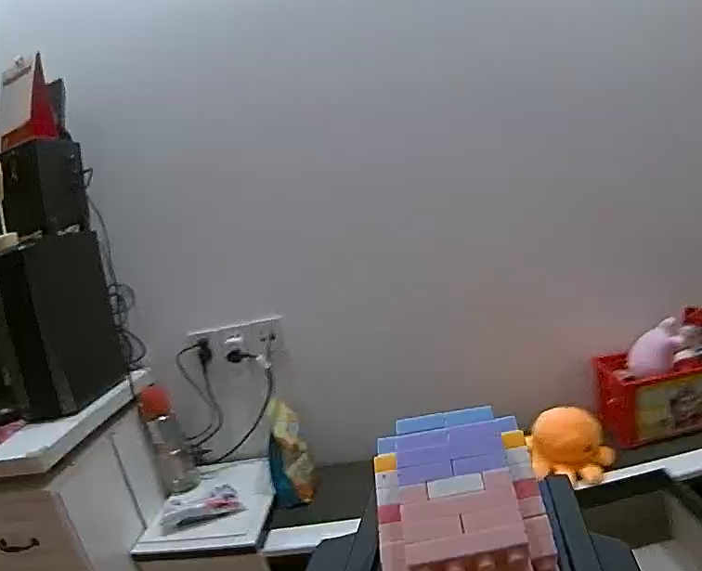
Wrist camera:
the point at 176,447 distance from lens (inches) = 51.3
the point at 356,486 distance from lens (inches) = 48.9
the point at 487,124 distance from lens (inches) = 49.6
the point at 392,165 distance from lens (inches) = 50.8
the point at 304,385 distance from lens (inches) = 54.0
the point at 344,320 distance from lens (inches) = 52.8
